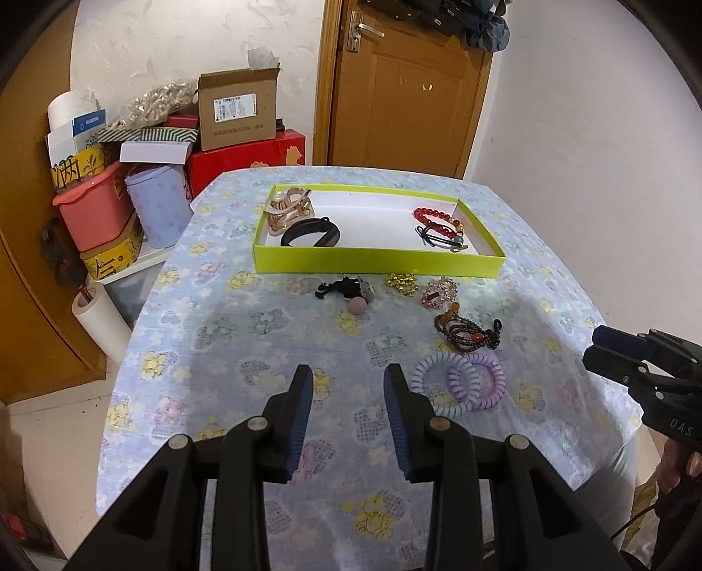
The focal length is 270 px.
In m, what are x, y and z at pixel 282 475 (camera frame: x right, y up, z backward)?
(-0.018, -0.049, -0.063)

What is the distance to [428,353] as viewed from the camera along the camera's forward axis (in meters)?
0.211

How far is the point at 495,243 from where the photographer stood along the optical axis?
290mm

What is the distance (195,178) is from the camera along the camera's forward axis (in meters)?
0.671

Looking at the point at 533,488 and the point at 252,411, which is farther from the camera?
the point at 252,411

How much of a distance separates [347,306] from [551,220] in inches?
51.14

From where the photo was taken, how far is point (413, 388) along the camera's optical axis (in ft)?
0.612

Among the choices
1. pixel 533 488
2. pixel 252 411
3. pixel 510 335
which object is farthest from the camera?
pixel 510 335

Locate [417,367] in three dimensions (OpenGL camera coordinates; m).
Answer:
(0.053, -0.050, -0.196)

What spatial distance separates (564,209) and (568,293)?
100.3 centimetres

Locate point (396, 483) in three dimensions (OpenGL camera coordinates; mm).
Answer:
(31, -113, -138)

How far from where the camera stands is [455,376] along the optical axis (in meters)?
0.194

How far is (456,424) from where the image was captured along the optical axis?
0.241 feet

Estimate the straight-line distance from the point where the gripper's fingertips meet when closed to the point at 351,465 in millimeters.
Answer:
69

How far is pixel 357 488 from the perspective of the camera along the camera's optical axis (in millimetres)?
135

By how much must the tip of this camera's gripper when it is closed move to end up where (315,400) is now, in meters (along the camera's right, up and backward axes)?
(-0.021, -0.033, -0.046)

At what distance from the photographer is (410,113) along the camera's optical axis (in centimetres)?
94.8

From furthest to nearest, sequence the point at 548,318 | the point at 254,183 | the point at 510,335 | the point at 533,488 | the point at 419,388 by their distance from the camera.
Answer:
1. the point at 254,183
2. the point at 548,318
3. the point at 510,335
4. the point at 419,388
5. the point at 533,488

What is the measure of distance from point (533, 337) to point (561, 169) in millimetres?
1183

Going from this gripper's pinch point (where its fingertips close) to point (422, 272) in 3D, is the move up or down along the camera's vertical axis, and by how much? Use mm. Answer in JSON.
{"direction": "up", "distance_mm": 66}

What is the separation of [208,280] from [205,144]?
0.656 meters

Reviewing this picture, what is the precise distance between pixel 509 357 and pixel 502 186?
1.377 metres

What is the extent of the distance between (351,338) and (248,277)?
0.120 metres

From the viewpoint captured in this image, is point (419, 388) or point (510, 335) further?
point (510, 335)

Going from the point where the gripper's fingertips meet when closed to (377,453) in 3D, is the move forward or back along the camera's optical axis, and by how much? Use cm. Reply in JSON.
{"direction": "forward", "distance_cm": 2.2}

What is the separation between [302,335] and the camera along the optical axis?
0.698ft

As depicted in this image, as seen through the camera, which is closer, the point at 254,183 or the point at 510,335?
the point at 510,335
